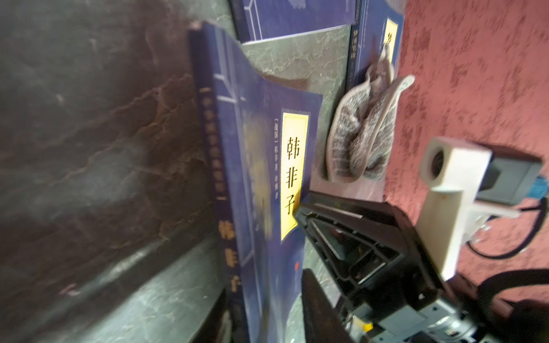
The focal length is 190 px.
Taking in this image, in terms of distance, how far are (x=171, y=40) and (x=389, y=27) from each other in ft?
1.033

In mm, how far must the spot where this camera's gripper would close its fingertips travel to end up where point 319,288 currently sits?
26

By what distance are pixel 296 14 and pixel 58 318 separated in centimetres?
18.2

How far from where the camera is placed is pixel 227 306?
71mm

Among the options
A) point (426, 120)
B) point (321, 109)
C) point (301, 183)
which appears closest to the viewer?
point (301, 183)

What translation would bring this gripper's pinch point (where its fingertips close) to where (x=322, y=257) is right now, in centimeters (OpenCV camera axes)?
(4.2, 1.9, 6.8)

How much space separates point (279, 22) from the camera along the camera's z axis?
0.116 m

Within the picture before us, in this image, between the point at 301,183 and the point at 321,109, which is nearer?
the point at 301,183

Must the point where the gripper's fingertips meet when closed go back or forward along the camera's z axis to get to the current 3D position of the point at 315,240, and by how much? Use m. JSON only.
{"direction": "forward", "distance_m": 0.069}

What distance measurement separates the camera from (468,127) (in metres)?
0.443

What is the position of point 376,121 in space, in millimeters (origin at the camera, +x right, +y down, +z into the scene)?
(121, -53, 223)

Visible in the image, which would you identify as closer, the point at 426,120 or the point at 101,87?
the point at 101,87

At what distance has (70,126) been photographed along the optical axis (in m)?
0.064

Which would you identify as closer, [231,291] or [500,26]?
[231,291]

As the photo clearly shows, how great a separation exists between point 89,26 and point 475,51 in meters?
0.612

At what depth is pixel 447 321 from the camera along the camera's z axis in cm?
13.9

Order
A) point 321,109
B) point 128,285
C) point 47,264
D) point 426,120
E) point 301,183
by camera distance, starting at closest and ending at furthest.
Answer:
point 47,264 → point 128,285 → point 301,183 → point 321,109 → point 426,120

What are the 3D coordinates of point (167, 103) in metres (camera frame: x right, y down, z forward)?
(-0.046, -0.028, 0.086)

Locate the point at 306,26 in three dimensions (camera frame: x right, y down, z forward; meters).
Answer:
(0.025, -0.096, 0.137)

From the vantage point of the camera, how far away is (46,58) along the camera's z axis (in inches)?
2.29

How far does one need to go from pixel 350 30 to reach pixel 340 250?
0.722 ft

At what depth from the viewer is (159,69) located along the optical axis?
0.081m

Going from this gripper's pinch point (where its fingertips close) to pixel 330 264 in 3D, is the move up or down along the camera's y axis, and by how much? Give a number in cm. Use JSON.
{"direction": "down", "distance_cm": 2.3}

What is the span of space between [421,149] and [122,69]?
2.091ft

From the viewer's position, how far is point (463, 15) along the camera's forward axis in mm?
389

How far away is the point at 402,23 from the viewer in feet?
0.987

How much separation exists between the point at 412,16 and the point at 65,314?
655 millimetres
